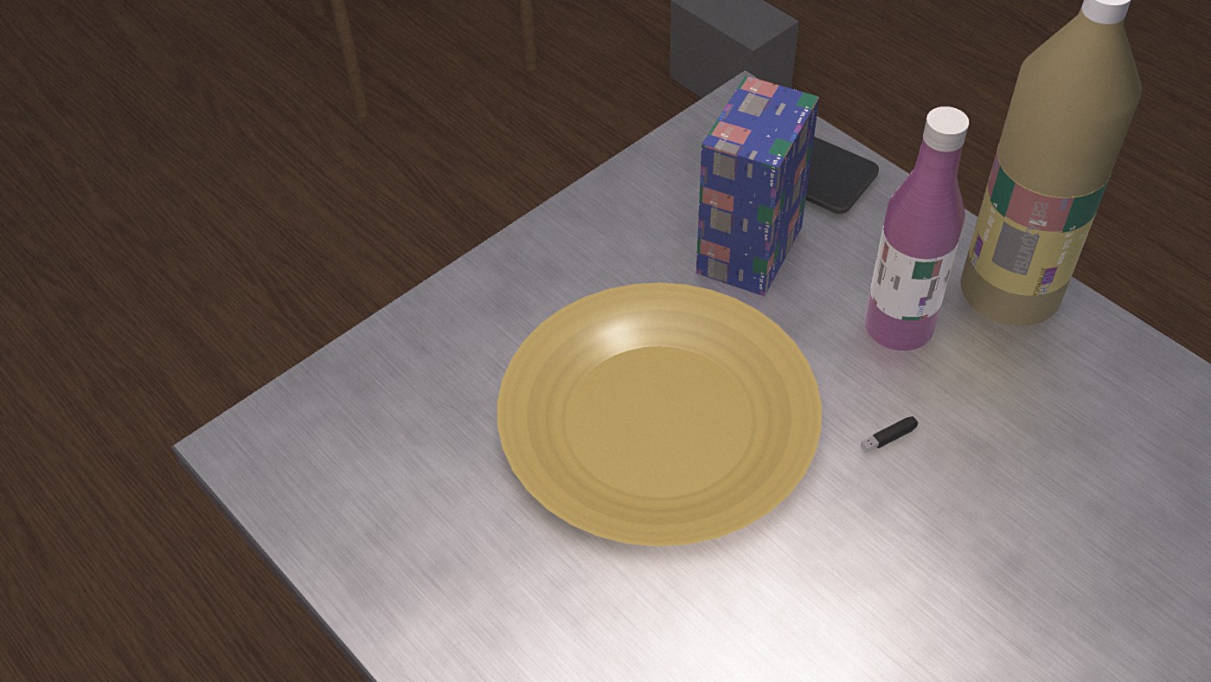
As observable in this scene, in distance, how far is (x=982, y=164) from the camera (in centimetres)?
256.3

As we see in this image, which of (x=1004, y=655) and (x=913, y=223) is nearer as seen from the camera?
(x=1004, y=655)

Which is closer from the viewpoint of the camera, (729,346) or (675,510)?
(675,510)

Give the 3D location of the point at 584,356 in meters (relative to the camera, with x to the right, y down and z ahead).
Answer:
(-0.018, 0.013, 1.085)

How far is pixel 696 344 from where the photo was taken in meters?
1.09

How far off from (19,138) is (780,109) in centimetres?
214.7

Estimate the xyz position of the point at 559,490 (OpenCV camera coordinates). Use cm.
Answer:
(-3.6, 11.6, 99.2)

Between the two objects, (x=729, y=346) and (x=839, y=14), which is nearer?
(x=729, y=346)

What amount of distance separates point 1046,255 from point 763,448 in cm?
27.8

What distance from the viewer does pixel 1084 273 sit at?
2.37 metres

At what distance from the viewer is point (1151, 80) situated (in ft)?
8.89

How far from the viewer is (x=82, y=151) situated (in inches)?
104.51

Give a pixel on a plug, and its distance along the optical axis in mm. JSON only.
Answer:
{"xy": [889, 434], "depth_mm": 1024}

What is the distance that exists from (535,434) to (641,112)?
68.95 inches

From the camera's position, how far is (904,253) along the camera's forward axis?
1.00 m

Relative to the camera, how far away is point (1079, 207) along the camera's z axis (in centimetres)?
99.4

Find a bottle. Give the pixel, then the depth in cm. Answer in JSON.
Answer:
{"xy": [919, 239], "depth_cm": 98.5}

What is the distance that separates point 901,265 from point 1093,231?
5.228ft

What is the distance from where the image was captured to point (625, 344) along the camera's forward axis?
1.09 meters
